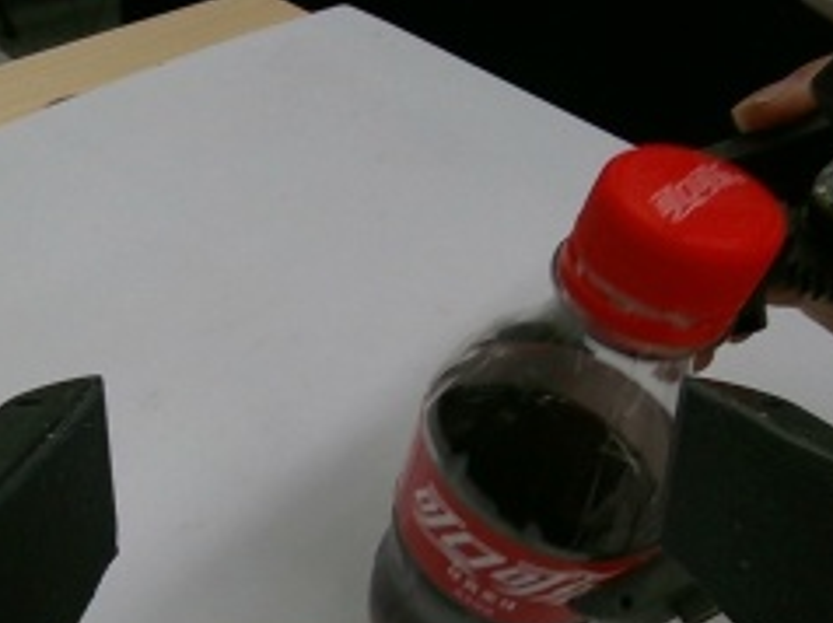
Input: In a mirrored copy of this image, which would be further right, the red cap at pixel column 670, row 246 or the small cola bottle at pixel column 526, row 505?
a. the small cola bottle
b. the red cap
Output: a
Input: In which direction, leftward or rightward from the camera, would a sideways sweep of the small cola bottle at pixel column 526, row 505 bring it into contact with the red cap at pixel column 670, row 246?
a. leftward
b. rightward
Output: b
